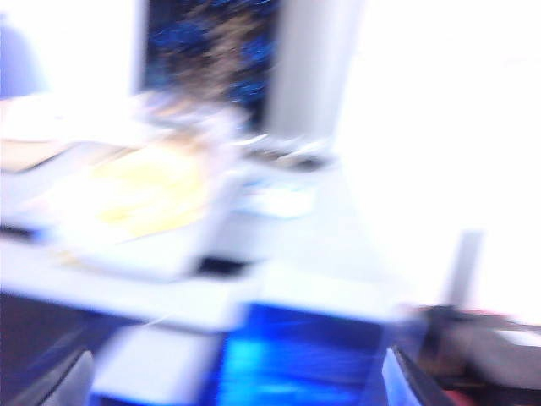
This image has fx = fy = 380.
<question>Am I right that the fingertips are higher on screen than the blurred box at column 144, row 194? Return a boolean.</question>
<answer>False.</answer>
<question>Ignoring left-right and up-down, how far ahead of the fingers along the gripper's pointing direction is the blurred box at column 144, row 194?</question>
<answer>Approx. 9.3 centimeters.</answer>
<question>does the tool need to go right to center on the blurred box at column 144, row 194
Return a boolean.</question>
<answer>False</answer>
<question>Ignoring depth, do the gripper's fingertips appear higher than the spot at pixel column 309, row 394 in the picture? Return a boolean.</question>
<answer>True.</answer>
